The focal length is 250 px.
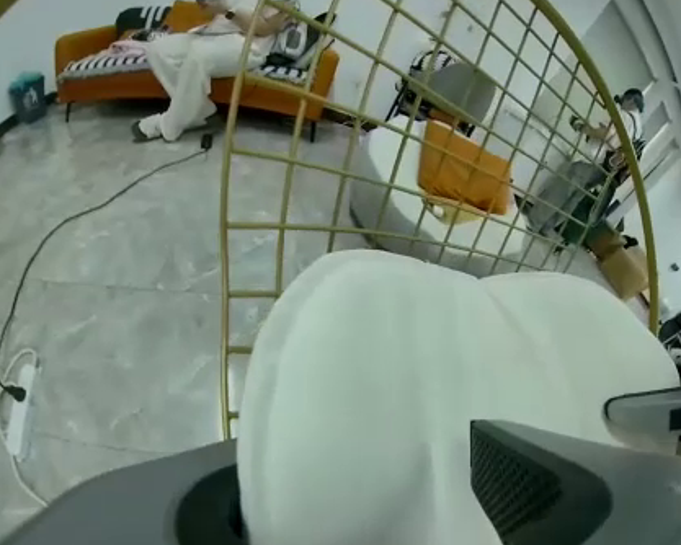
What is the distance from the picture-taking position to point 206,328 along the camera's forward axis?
0.60m

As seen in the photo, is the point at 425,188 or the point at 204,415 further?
the point at 425,188

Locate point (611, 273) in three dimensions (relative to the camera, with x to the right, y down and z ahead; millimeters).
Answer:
(3662, -131, 2164)

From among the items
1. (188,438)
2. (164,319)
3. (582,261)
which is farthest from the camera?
(582,261)

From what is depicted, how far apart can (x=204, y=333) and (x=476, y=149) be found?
1387mm

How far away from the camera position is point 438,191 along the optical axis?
1.08 meters

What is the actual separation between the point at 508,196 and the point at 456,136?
16.55 inches

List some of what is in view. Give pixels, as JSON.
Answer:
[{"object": "cushion", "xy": [422, 382]}]

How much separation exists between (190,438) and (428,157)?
1.34 m

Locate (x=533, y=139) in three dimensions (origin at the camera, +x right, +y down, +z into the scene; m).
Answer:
(1.512, -1.174, 1.557)

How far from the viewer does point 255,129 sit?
1.41 meters

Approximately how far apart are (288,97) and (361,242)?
3.057ft

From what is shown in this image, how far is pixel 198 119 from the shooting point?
120.5 centimetres

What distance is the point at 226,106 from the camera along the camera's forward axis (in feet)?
4.40

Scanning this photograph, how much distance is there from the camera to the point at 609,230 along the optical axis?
2304 mm

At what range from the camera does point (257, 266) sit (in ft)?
2.58

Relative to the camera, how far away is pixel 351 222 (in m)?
1.07

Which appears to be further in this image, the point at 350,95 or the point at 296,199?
the point at 350,95
